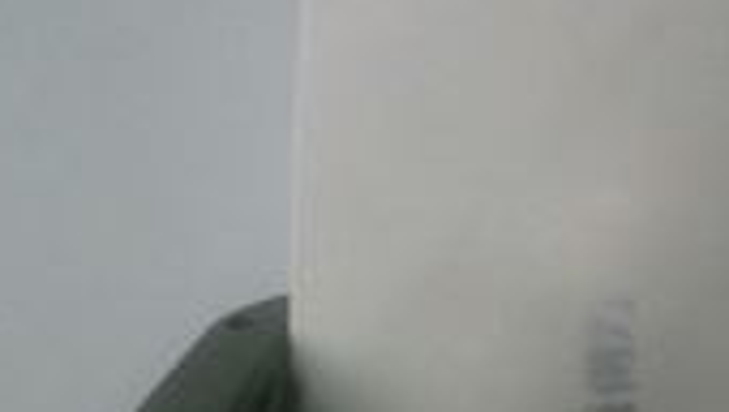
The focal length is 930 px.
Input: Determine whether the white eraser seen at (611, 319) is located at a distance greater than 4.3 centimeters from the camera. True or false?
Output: true
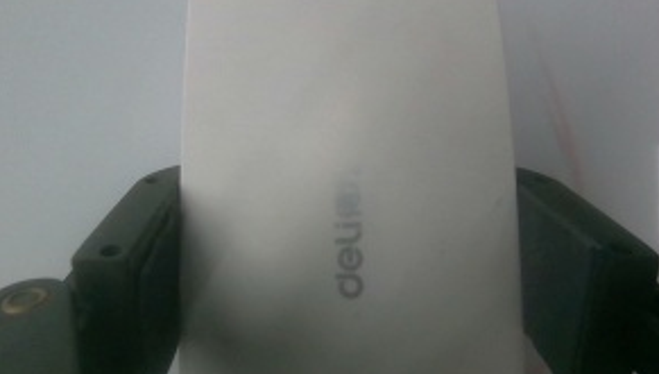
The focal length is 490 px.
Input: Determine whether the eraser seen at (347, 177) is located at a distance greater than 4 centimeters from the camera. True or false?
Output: true
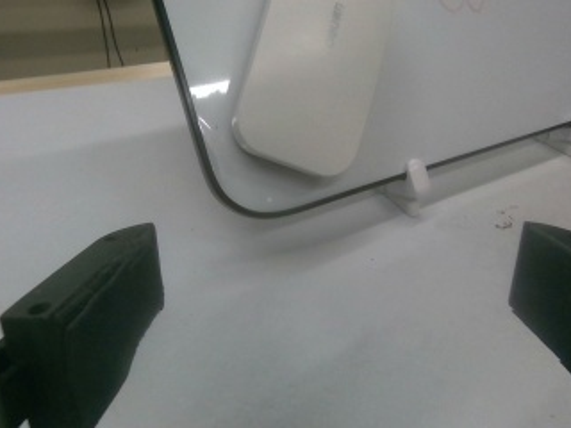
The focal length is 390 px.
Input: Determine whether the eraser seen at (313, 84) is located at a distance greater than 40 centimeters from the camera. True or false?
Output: false
